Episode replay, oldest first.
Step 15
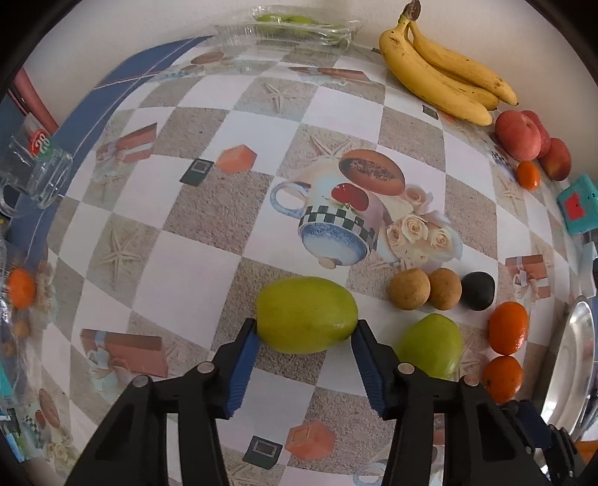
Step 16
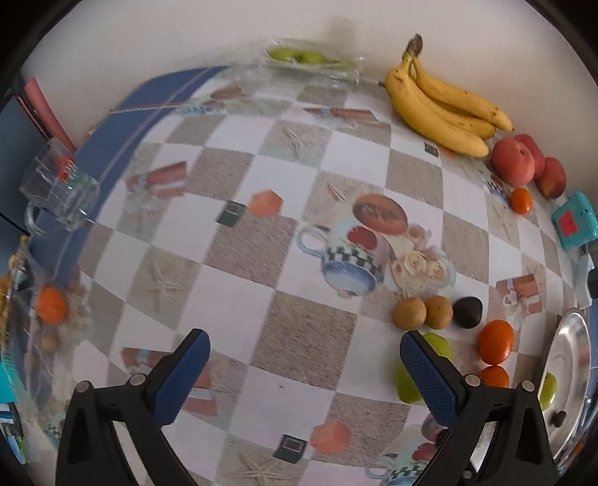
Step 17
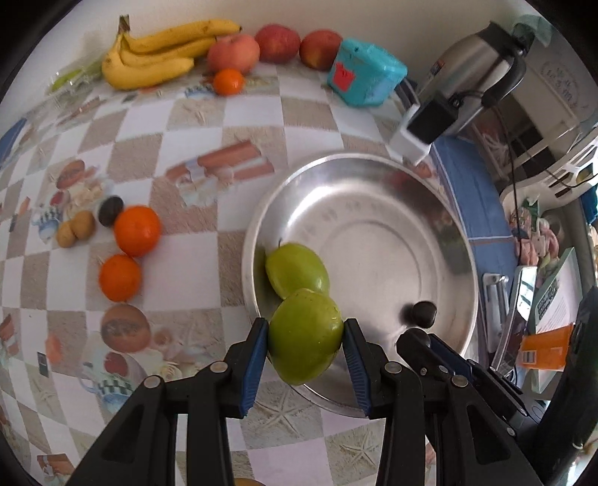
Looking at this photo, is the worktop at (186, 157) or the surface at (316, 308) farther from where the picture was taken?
The worktop at (186, 157).

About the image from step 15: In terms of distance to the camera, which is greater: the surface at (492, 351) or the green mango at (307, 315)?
The surface at (492, 351).

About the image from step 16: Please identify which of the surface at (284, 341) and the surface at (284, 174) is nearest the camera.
The surface at (284, 341).

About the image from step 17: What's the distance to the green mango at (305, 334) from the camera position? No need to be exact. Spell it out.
One hundred one millimetres.

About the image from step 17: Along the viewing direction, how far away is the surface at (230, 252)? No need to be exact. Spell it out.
One hundred seventy-five millimetres.

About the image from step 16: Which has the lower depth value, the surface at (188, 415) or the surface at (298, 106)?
The surface at (188, 415).

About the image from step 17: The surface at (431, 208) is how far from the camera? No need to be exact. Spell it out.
Two hundred seventeen millimetres.

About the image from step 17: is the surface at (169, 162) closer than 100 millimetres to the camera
No.

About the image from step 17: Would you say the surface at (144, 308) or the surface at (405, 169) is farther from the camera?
The surface at (405, 169).

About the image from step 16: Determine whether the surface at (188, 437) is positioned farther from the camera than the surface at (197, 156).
No.

